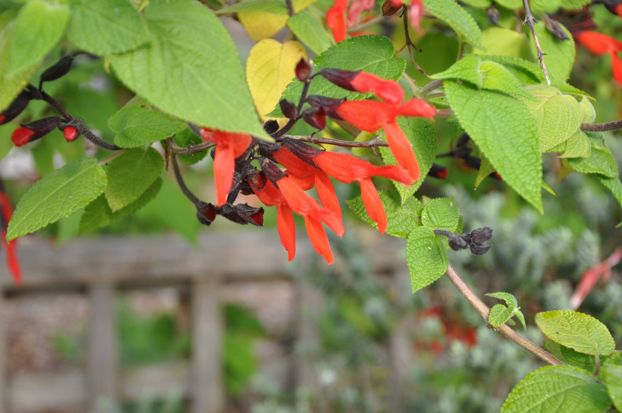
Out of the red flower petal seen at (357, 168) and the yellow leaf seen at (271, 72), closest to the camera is the red flower petal.
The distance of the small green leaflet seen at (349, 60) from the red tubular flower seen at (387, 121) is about 4 centimeters.
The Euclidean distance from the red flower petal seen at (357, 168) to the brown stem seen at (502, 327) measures 7 centimeters.
